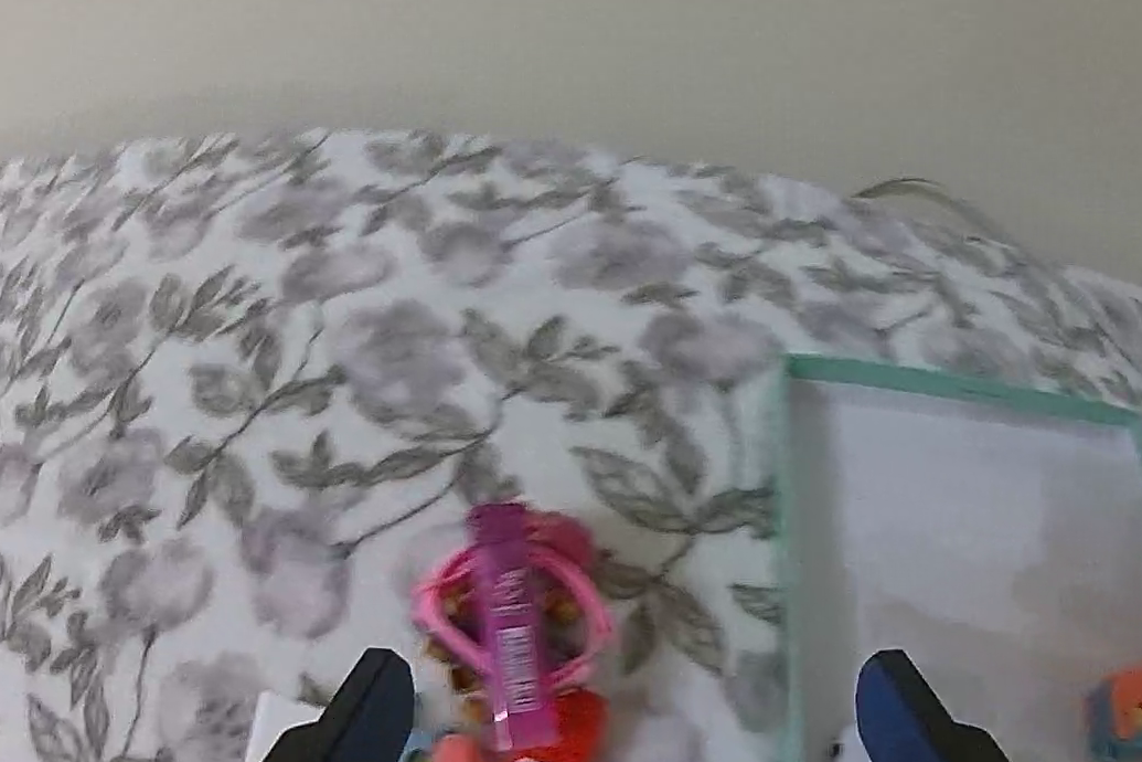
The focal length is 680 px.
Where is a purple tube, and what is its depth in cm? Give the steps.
Location: (520, 695)
Endpoints: (490, 503), (526, 747)
Size in the image = sqrt((526 - 490)^2 + (747 - 503)^2) = 247 px
True size: about 7.9 cm
Distance from the camera = focal length * true size / size in the image = 680 * 7.9 / 247 = 21.7 cm
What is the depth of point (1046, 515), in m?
0.302
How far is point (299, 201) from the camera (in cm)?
37.1
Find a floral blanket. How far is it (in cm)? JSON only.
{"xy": [146, 431], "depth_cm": 28.5}
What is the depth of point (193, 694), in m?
0.229
